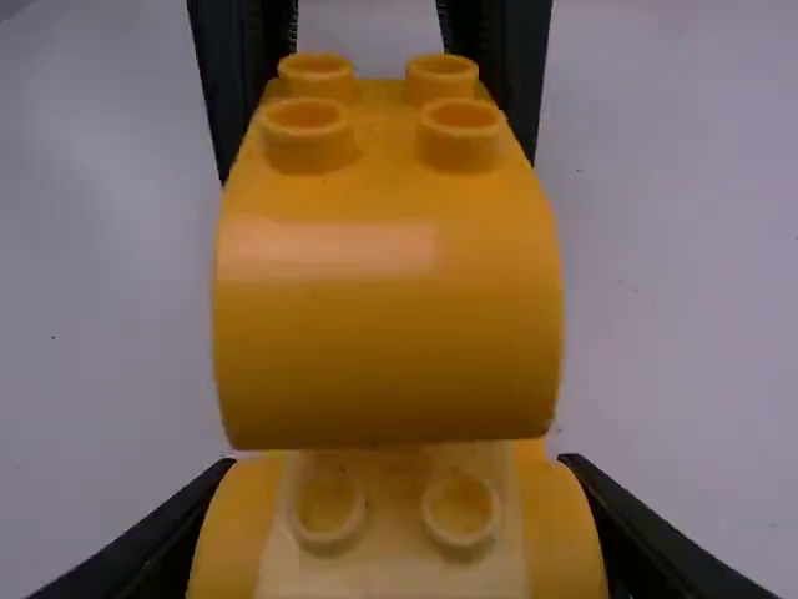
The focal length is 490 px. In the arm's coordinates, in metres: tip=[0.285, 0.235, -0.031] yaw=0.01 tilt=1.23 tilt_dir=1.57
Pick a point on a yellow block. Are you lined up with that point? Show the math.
Yellow block: at (389, 287)
Going straight down, the gripper lands at: (404, 484)
Gap right in the image ≈ -0.002 m
Gap up in the image ≈ -0.007 m (as if seen from straight overhead; perspective puts the point's pixel above the landing spot)
Image right, in the arm's axes = (cos(yaw), sin(yaw)) = (cos(0.01), sin(0.01)) = (1.000, 0.010)
Image up, in the arm's axes = (-sin(yaw), cos(yaw)) = (-0.010, 1.000)
Move = gap right · image right + gap up · image up = -0.002 · (1.000, 0.010) + (-0.007) · (-0.010, 1.000) = (-0.002, -0.007) m
New position = tip + move = (0.285, 0.235) + (-0.002, -0.007) = (0.283, 0.228) m
Length of the move = √((-0.002)² + (-0.007)²) = 0.007 m
Lined up (within 0.02 m)? 0.007 < 0.02, so yes
